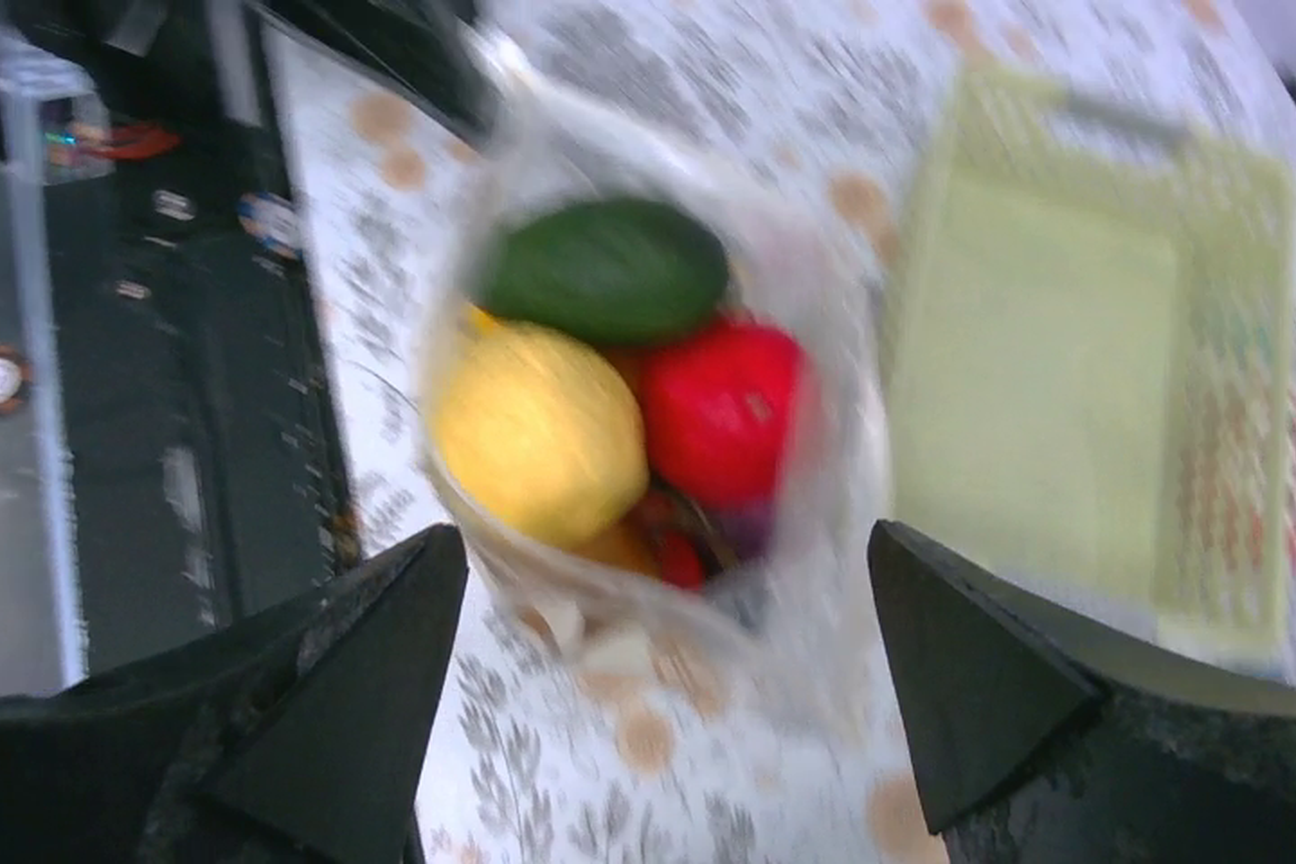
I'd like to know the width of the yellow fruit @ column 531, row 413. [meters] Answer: Approx. 0.076 m
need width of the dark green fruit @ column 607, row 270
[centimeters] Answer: Approx. 4.9 cm
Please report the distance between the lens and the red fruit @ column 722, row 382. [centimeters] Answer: Approx. 26.9 cm
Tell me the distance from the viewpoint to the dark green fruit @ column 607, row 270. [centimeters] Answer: Approx. 26.3 cm
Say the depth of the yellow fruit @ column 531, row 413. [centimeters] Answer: Approx. 24.3 cm
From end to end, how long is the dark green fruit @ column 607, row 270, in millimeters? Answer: Approx. 84 mm
